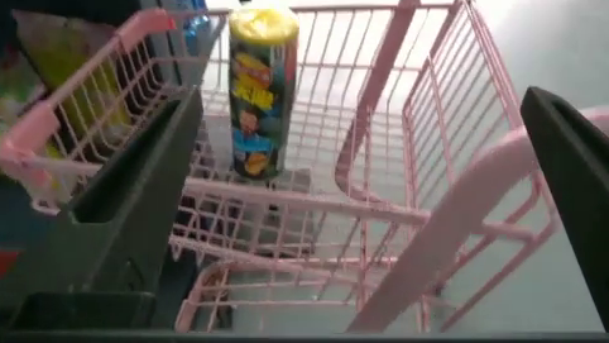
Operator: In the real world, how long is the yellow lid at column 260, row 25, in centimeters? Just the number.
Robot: 6.4
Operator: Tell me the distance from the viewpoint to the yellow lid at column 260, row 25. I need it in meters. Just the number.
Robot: 0.385
